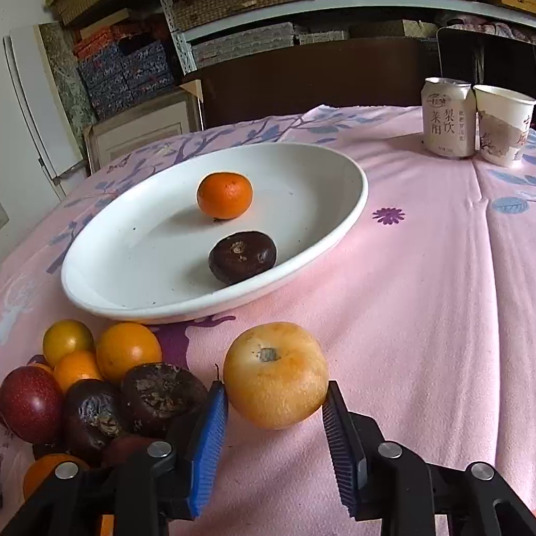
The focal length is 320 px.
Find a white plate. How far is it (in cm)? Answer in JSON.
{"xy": [137, 264], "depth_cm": 24.5}
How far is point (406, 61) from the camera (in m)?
0.729
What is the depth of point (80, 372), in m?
0.145
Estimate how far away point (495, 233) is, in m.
0.186
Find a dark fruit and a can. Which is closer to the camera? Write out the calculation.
Dark fruit: at (243, 255), depth: about 18.2 cm
Can: at (450, 108), depth: about 24.6 cm
Compare the depths: 18.2 < 24.6
Answer: dark fruit
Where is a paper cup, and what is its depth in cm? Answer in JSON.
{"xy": [504, 113], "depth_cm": 20.9}
